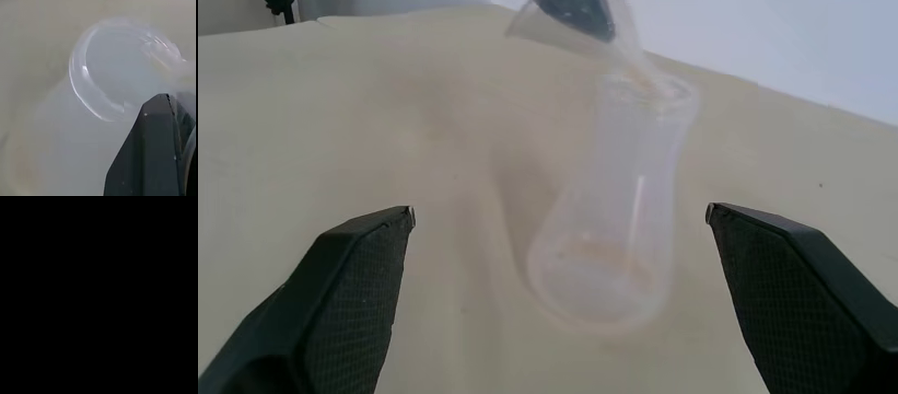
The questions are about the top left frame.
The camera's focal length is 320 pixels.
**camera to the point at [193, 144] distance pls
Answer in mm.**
Around 68 mm.

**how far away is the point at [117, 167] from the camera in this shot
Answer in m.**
Around 0.067 m.

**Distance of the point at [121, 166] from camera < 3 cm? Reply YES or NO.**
NO.

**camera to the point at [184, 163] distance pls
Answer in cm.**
Around 6.7 cm.

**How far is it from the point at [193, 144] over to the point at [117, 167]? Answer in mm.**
Around 17 mm.

